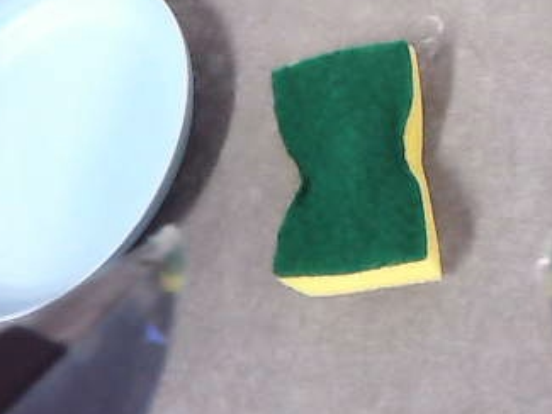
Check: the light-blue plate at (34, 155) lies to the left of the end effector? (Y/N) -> Y.
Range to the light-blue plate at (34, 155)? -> Approximately 428 millimeters.
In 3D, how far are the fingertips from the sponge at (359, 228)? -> Approximately 172 millimeters.
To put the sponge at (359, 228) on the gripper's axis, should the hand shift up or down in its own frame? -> Down.
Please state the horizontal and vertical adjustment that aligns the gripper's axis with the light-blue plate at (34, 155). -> Left by 184 millimeters / down by 108 millimeters.
